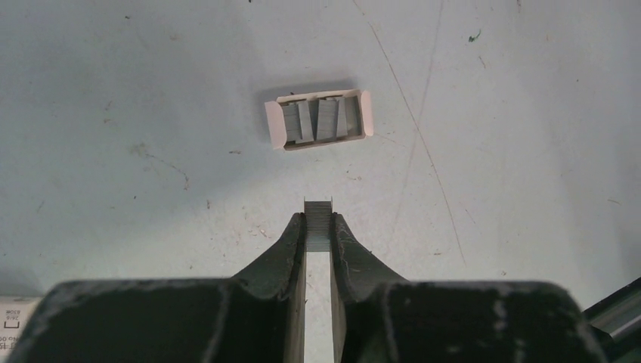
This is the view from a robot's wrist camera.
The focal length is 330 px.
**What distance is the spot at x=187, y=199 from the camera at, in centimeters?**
I'd say 20.4 cm.

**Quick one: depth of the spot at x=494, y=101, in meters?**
I'd say 0.242 m.

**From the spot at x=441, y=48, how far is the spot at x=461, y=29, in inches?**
Around 0.8 in, point to point.

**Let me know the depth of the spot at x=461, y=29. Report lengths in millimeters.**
Around 230 mm.

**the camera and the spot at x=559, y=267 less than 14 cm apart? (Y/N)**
N

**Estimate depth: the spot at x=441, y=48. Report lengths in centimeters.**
Depth: 22.9 cm.

